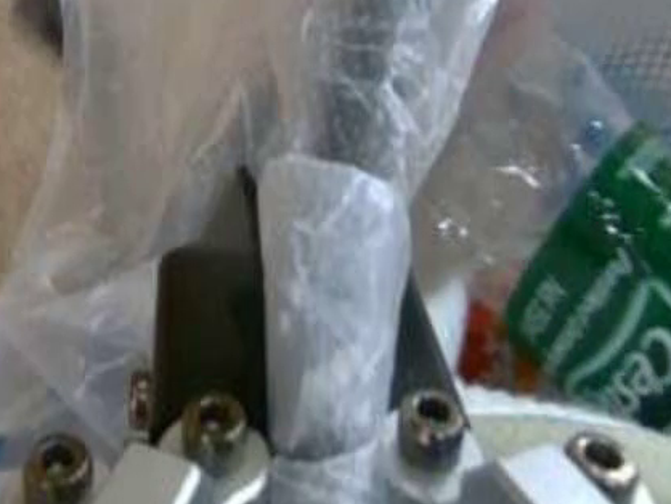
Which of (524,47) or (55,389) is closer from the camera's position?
(55,389)

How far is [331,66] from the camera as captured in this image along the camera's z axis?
4.48 inches

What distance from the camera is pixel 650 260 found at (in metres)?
0.201

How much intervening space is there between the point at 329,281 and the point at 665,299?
0.123 metres

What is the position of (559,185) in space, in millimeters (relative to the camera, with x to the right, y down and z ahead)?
(58, -13, 220)

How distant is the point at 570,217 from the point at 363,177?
0.382ft

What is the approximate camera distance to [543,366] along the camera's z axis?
0.217 m

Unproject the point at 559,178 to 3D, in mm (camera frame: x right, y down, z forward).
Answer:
(58, -15, 220)

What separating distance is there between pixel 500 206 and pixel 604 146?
2.8 centimetres

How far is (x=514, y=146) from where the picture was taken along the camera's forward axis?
22.4cm

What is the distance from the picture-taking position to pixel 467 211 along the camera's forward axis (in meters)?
0.230

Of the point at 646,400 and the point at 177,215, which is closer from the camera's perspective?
the point at 177,215

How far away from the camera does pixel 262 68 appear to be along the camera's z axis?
132 mm

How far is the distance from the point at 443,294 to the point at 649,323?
0.053 metres

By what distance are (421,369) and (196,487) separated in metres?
0.038

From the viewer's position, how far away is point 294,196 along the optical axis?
10.6cm

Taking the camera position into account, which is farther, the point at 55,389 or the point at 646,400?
the point at 646,400

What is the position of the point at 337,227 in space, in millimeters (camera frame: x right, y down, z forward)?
(0, -2, 104)

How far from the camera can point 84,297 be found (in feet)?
0.528

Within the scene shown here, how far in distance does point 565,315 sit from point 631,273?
0.018 meters

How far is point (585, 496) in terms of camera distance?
8.8 cm
